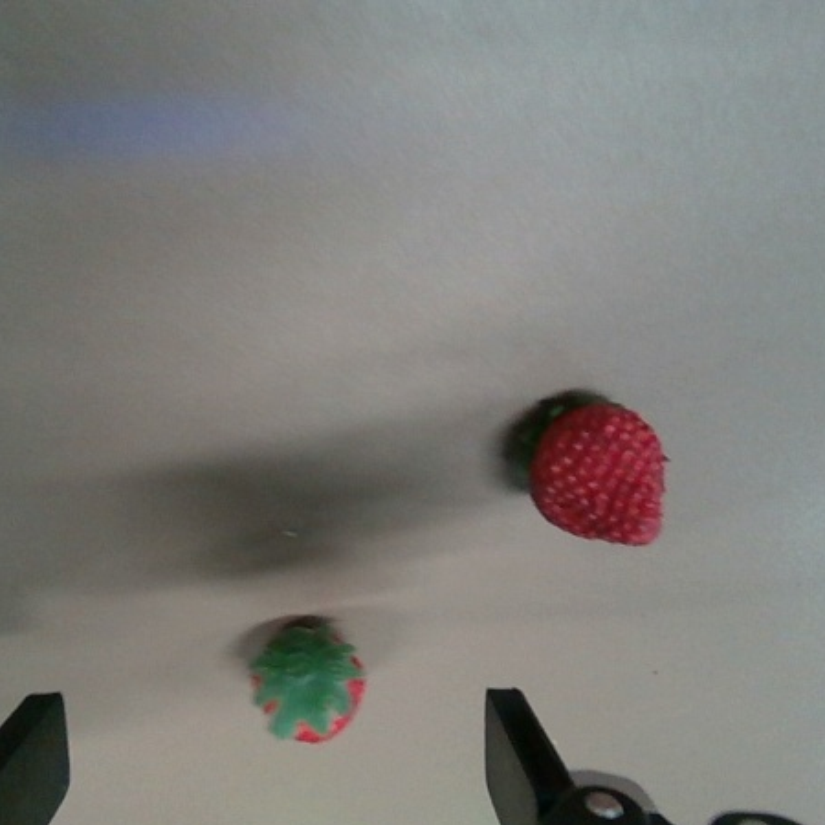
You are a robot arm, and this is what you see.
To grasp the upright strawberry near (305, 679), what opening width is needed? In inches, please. about 1.2 inches
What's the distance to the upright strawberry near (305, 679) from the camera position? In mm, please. about 187 millimeters
